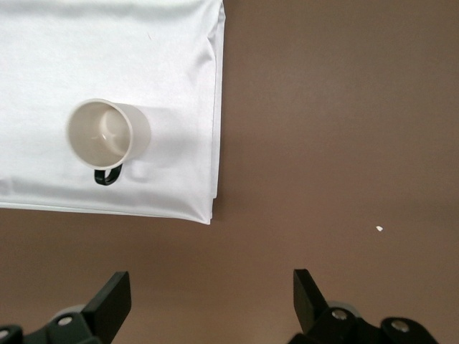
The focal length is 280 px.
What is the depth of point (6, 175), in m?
0.475
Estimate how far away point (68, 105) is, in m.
0.447
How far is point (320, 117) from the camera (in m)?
0.431
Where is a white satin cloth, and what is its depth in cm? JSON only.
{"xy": [147, 54], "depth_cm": 42.2}
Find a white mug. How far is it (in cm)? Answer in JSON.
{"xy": [109, 132], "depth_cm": 45.2}
